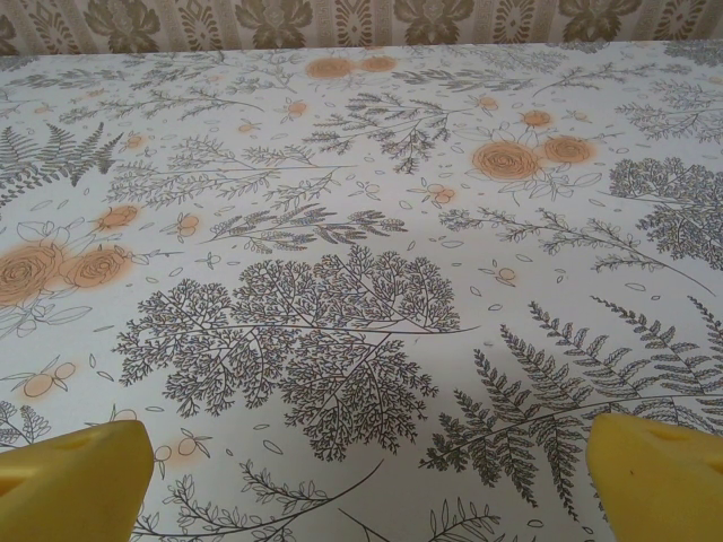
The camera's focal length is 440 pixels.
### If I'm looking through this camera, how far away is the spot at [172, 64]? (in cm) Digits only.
39

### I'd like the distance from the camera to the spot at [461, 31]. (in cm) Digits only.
40

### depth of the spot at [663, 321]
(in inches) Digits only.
8

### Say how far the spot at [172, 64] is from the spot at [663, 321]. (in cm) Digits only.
42

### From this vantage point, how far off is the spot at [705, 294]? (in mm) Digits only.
201

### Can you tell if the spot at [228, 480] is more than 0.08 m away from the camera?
Yes.

